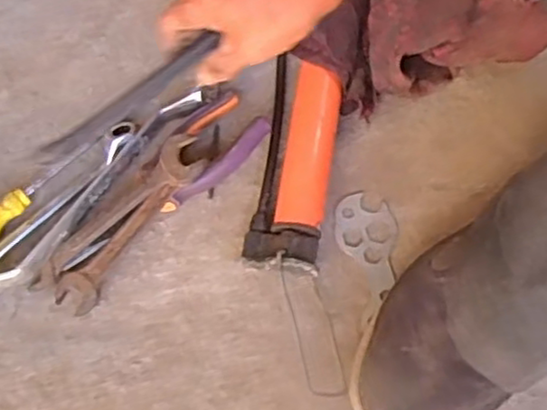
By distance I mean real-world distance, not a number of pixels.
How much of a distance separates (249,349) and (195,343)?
0.039 m

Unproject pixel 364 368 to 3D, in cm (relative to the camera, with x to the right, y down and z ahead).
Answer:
(5.9, 10.6, 44.0)

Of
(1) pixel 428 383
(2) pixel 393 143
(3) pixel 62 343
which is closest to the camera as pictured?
(1) pixel 428 383

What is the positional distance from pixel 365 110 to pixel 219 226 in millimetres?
142

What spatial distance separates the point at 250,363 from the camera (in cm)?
47.4

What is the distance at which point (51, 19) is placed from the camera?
56.0 cm

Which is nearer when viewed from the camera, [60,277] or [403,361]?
[403,361]

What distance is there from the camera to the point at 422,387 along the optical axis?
0.426 meters

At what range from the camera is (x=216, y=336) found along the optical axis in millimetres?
480

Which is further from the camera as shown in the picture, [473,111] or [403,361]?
[473,111]

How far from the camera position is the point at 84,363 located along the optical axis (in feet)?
1.542

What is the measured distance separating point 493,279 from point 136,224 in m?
0.275

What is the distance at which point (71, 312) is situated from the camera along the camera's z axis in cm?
47.8

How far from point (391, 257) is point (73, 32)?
0.317 metres

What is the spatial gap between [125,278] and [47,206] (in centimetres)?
8.0

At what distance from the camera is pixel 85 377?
1.532ft

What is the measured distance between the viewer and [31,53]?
552 mm

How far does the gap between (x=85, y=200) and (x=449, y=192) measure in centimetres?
26.9

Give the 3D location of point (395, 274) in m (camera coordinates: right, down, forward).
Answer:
(0.087, 0.050, 0.491)

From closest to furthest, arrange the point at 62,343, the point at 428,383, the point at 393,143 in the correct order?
1. the point at 428,383
2. the point at 62,343
3. the point at 393,143

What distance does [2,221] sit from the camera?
0.483m

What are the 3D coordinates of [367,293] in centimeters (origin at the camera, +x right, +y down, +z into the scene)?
(6.7, 6.3, 48.8)

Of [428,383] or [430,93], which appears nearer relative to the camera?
[428,383]
